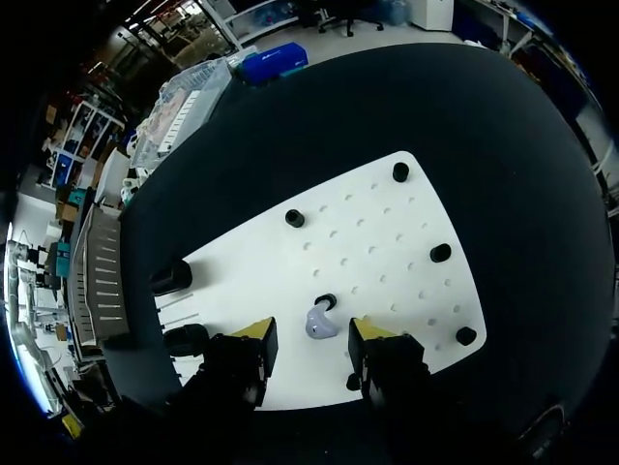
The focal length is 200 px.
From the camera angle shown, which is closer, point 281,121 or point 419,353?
point 419,353

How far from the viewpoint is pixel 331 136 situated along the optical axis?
0.16 m

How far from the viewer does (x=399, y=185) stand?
0.13 m

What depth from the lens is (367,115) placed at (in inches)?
6.02

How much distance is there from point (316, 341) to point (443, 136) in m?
0.19

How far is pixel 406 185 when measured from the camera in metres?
0.13

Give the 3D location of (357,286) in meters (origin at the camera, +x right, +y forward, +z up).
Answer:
(0.028, 0.128, -0.028)

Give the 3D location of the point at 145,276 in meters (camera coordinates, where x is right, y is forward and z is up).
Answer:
(-0.231, 0.208, -0.046)

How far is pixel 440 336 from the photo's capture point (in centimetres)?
10.6

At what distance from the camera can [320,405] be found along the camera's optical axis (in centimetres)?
12.0

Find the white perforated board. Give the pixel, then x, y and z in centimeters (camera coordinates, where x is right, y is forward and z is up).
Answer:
(376, 232), at (4.1, 12.9, 0.7)

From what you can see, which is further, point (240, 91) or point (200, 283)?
point (240, 91)

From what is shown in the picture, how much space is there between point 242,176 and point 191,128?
14.62 inches

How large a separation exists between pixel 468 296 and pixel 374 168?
113mm

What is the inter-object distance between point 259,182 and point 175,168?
6.27 inches

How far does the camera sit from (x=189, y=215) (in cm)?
19.2

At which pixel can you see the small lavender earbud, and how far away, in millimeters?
[319, 324], 99 millimeters

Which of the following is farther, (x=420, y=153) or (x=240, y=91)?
(x=240, y=91)

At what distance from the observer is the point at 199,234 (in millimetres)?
182
